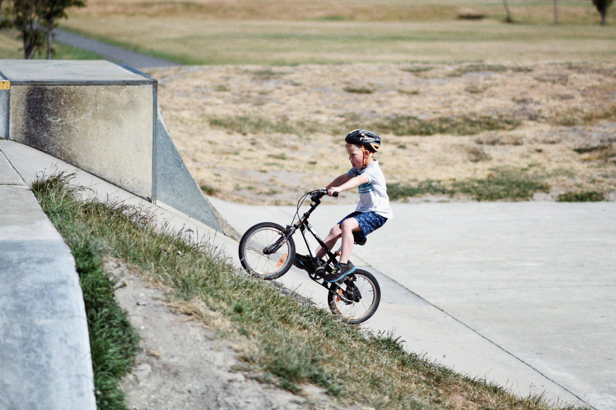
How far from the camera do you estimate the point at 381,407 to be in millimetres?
4145

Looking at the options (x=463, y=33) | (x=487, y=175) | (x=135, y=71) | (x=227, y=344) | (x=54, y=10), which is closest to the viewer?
(x=227, y=344)

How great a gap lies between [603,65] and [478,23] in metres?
45.5

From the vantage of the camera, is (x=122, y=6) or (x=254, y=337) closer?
(x=254, y=337)

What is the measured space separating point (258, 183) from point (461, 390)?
10.3 metres

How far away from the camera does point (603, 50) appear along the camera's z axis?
3947cm

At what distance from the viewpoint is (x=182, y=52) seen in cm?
3750

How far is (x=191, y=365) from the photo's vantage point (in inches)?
155

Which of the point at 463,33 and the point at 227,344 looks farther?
the point at 463,33

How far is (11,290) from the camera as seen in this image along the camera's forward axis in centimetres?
373

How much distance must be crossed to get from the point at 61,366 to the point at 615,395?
14.8 feet

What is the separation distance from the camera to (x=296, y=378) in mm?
4105

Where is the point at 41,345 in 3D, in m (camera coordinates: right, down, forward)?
(-1.48, 0.78, 3.56)

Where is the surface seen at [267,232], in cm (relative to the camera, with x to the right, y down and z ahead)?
(-40, 27, 632)

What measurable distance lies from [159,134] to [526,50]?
36.0 m

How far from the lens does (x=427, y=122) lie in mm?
22750

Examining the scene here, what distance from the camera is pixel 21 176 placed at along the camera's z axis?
6008 mm

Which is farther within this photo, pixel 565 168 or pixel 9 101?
pixel 565 168

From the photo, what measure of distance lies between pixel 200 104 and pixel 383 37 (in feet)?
90.5

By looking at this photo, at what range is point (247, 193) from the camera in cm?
1380

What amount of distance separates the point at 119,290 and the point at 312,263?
7.70 ft

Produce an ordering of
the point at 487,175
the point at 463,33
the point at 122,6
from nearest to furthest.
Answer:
the point at 487,175
the point at 463,33
the point at 122,6

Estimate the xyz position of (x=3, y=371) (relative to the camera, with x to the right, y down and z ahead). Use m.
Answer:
(-1.63, 0.89, 3.44)
